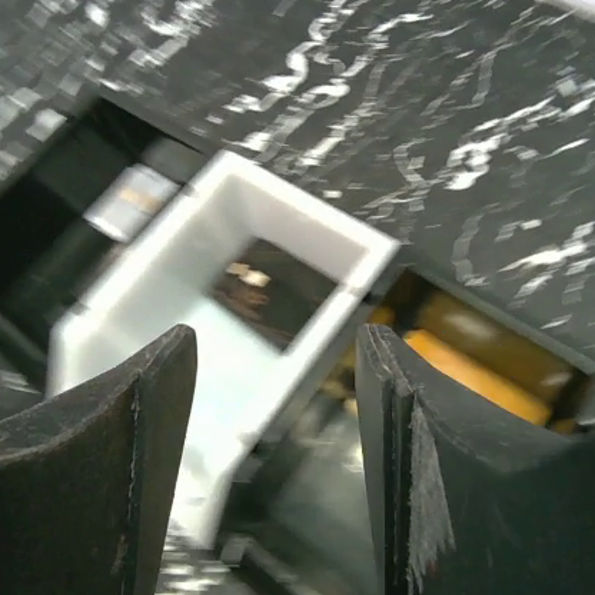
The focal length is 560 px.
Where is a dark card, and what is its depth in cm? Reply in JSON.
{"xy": [268, 286], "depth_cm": 37.0}
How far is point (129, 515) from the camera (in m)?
0.085
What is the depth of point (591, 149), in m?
0.391
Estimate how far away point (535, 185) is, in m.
0.385
